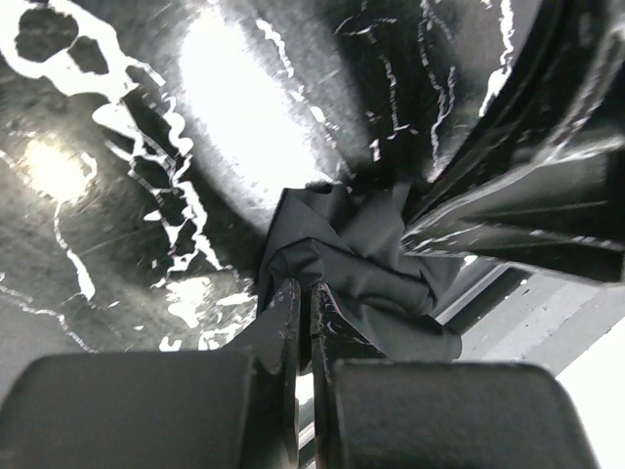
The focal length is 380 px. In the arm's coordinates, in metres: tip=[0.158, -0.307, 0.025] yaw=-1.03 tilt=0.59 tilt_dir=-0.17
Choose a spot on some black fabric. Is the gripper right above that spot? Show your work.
Black fabric: at (333, 236)
Where the gripper would land: (295, 270)
Offset right in the picture ≈ 0.013 m
Offset up in the picture ≈ 0.016 m
Picture right, in the arm's axes = (cos(yaw), sin(yaw)) = (cos(-1.03), sin(-1.03)) = (0.515, -0.857)
Picture up, in the arm's axes = (-sin(yaw), cos(yaw)) = (0.857, 0.515)
Move = offset right × picture right + offset up × picture up = 0.013 × (0.515, -0.857) + 0.016 × (0.857, 0.515) = (0.020, -0.003) m
New position = tip + move = (0.158, -0.307) + (0.020, -0.003) = (0.178, -0.310) m
Length of the move = √(0.020² + (-0.003)²) = 0.02022 m
Lined up (within 0.02 m)? 0.02022 ≥ 0.02, so no
